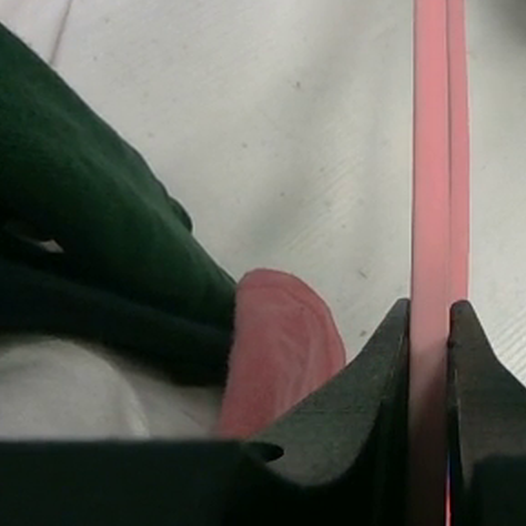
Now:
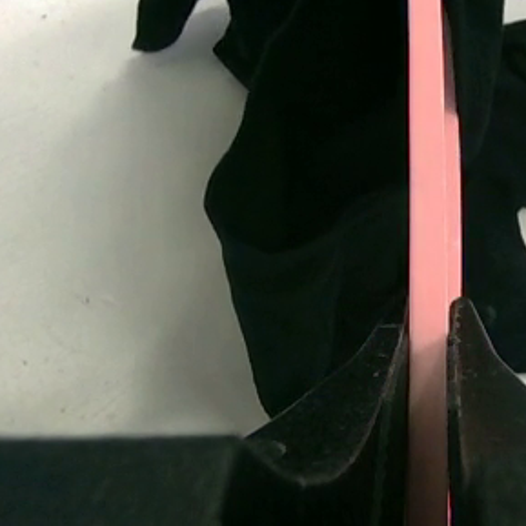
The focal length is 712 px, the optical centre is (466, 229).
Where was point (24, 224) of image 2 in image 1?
[233, 3]
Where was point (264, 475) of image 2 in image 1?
on the gripper
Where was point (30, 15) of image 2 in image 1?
out of view
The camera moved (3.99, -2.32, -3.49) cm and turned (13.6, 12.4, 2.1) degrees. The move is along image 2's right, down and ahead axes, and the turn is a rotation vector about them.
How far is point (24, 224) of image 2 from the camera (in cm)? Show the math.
In image 1: (233, 3)
Lens distortion: too large to triangulate
Estimated depth ≈ 39.0 cm
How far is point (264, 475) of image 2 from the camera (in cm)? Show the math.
In image 1: it moves with the camera, so can't triangulate
Estimated depth ≈ 3.7 cm
